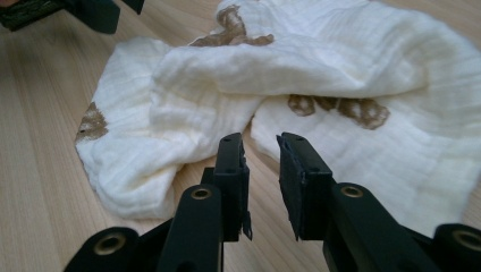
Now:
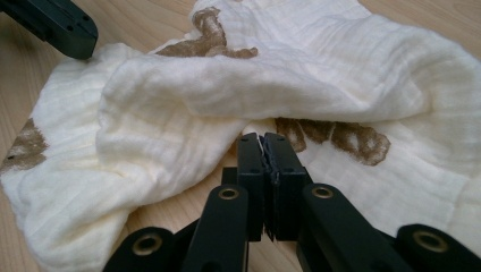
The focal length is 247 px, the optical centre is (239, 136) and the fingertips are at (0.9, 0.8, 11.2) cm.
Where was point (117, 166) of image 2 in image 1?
[164, 134]
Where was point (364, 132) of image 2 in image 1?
[367, 103]
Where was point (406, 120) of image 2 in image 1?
[405, 94]
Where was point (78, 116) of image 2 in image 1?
[130, 98]
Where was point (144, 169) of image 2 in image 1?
[187, 135]
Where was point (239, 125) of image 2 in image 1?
[258, 100]
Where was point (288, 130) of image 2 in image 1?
[300, 99]
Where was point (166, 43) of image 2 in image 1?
[198, 40]
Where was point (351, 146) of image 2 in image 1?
[354, 114]
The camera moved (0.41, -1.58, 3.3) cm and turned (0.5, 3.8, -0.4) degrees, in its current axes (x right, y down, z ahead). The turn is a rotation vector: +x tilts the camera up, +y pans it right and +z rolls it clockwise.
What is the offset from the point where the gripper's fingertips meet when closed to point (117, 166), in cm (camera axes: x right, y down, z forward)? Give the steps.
Same point in image 1: (164, 134)
Lens distortion: small
Corrected for the turn = (164, 134) rotated by (-0.5, -3.8, 0.4) degrees = (146, 136)
Disparity in y = 136 - 166 = -30 px
Pixels from centre = 136 - 136 = 0 px
Depth = (focal length * move down - pixels from centre * move ahead) / disparity = (247 * (-1.58) - 0 * 3.3) / (-30) = (-390.26 - 0) / (-30) = -390.26 / (-30) = 13.0 cm
Right of the camera = (x - centre x) * depth / focal length = (117 - 239) * 13.0 / 247 = -6.4 cm
Down from the camera = (y - centre y) * depth / focal length = (166 - 136) * 13.0 / 247 = 1.6 cm
From the fingertips = (right, down, depth) - fingertips = (-6.4, 1.6, 13.0) - (0.9, 0.8, 11.2) = (-7.3, 0.8, 1.8) cm
Between the fingers? no
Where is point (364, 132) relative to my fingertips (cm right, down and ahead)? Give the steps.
Same point in image 1: (367, 103)
Lens distortion: small
Corrected for the turn = (367, 103) rotated by (-0.5, -3.8, 0.4) degrees = (347, 107)
Disparity in y = 107 - 132 = -25 px
Pixels from centre = 107 - 136 = -29 px
Depth = (focal length * move down - pixels from centre * move ahead) / disparity = (247 * (-1.58) - (-29) * 3.3) / (-25) = (-390.26 - (-95.7)) / (-25) = -294.56 / (-25) = 11.8 cm
Right of the camera = (x - centre x) * depth / focal length = (364 - 239) * 11.8 / 247 = 6.0 cm
Down from the camera = (y - centre y) * depth / focal length = (132 - 136) * 11.8 / 247 = -0.2 cm
From the fingertips = (right, down, depth) - fingertips = (6.0, -0.2, 11.8) - (0.9, 0.8, 11.2) = (5.1, -1.0, 0.6) cm
Between the fingers? no
